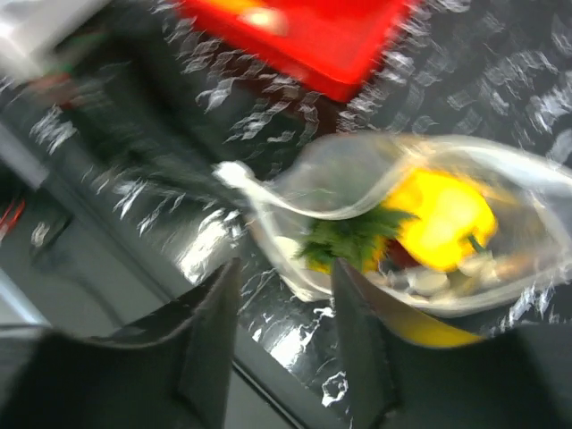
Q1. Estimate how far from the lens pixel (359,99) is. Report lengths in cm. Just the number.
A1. 44.8

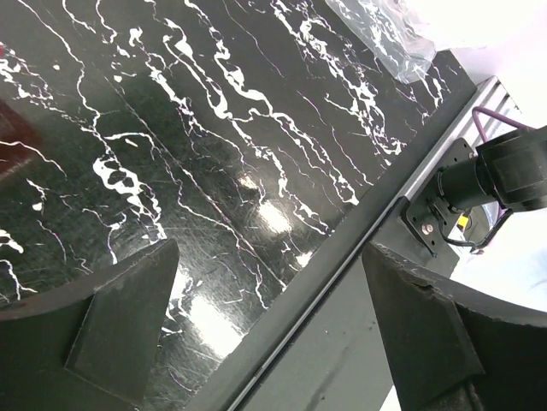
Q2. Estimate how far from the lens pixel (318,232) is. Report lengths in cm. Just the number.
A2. 36.4

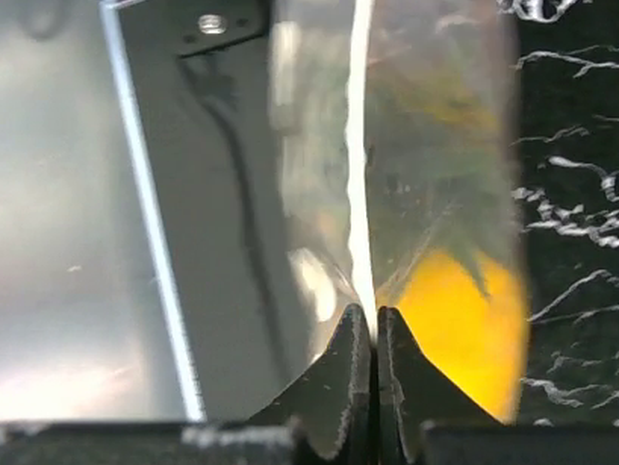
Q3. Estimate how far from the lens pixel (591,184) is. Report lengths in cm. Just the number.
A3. 36.5

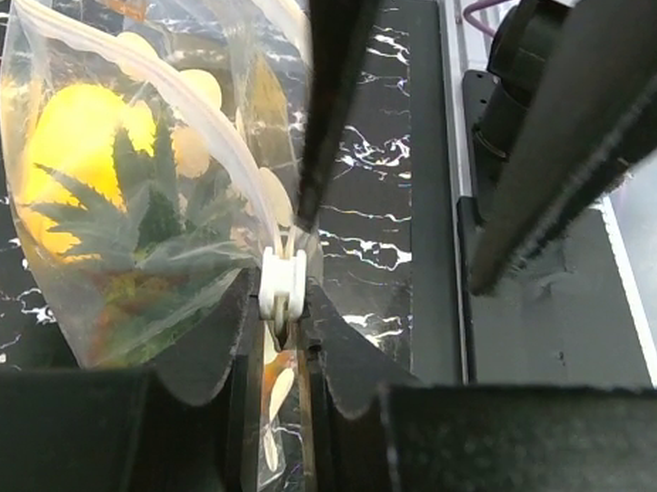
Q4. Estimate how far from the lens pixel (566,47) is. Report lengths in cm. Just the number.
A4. 10.6

